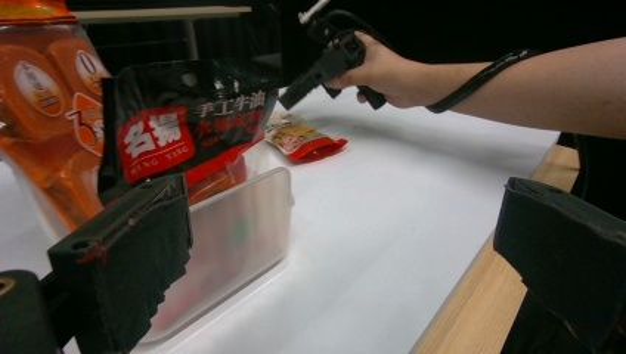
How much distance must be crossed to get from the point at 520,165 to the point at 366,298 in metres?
0.306

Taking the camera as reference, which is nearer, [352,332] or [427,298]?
[352,332]

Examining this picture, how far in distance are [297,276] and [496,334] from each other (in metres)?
0.148

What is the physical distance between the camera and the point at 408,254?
0.883 feet

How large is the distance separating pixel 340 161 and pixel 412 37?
1.009 m

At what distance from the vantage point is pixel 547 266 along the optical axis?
0.074 m

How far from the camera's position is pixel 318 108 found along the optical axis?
595 mm

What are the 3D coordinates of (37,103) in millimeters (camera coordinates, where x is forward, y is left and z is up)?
(209, 181, 48)

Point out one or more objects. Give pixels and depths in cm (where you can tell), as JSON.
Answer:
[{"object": "clear tub", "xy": [228, 236]}, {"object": "black-red packet", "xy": [183, 126], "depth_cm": 17.3}]

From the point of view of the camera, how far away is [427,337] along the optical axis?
22.1 centimetres

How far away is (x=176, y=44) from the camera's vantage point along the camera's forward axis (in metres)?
1.946

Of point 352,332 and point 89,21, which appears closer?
point 352,332

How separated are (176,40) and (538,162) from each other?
2054 mm

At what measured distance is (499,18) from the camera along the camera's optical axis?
0.972 m

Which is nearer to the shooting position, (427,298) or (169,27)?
(427,298)

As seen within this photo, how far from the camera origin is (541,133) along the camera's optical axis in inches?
19.63

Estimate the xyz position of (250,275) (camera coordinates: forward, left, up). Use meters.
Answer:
(0.232, 0.046, -0.071)

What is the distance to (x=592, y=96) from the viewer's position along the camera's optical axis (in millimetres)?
291
